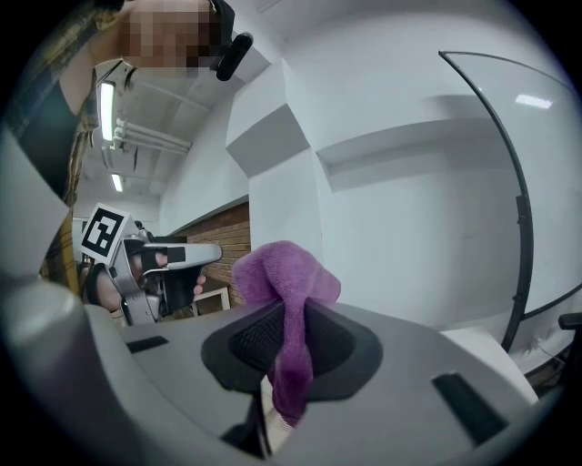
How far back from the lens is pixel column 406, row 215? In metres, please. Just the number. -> 0.477
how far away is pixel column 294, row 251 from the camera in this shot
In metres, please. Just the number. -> 0.111
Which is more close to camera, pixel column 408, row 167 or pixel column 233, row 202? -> pixel column 408, row 167
